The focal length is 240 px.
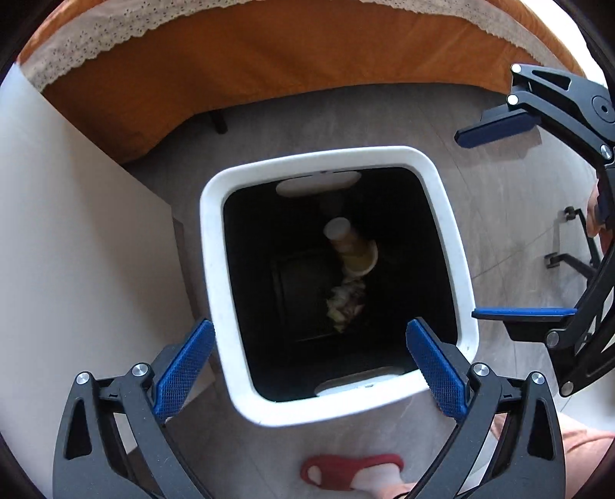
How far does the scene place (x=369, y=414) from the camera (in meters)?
0.41

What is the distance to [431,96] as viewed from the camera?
1.900 ft

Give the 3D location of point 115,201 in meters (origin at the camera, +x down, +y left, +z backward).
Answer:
(-0.068, 0.240, -0.218)

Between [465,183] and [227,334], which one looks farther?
[465,183]

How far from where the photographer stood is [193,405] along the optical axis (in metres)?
0.41

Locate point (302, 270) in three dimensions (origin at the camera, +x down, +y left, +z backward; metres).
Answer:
(0.026, 0.009, -0.433)

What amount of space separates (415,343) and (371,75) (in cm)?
54.0

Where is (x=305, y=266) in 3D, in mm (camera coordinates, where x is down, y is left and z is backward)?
(19, 4, -435)

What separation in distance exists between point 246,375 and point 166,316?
198mm

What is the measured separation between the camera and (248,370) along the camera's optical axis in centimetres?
15.6

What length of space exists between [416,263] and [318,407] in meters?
0.17

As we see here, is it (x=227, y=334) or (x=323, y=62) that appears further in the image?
(x=323, y=62)

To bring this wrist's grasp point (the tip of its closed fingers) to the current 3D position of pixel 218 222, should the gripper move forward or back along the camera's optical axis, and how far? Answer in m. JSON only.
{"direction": "forward", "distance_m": 0.043}

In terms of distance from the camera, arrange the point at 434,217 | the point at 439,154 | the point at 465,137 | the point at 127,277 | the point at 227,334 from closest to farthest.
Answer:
1. the point at 465,137
2. the point at 227,334
3. the point at 434,217
4. the point at 127,277
5. the point at 439,154

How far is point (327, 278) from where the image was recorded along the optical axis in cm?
43.4

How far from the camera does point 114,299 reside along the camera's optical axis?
18.3cm

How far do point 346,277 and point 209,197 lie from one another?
31.0 cm

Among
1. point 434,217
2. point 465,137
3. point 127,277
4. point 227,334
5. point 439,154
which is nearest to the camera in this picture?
point 465,137

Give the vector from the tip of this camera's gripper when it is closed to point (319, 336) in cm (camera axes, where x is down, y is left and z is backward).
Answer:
(10.9, -2.3, -27.9)

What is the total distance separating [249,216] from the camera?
9.28 inches

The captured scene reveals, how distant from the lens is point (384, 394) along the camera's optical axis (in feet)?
0.50

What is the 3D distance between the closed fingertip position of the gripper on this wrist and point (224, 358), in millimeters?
74

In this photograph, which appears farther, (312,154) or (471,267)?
(471,267)

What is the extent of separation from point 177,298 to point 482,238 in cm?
68.4

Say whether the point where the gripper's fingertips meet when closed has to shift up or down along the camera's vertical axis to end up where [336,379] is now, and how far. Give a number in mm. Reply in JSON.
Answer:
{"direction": "down", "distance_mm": 80}

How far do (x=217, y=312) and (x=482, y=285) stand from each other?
58.7 centimetres

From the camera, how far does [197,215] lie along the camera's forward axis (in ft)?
1.60
